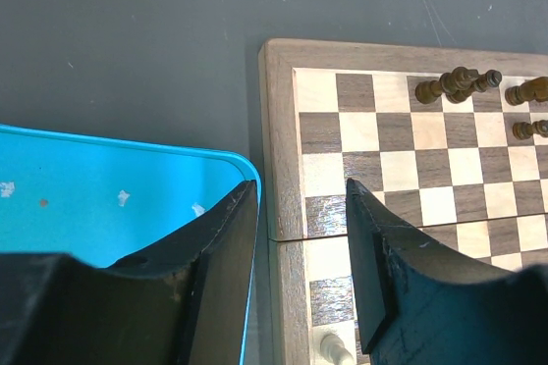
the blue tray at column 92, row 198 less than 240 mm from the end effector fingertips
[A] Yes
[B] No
[A] Yes
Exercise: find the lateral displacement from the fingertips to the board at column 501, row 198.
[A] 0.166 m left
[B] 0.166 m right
[B] 0.166 m right
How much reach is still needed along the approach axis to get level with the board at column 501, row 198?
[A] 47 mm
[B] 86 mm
[B] 86 mm
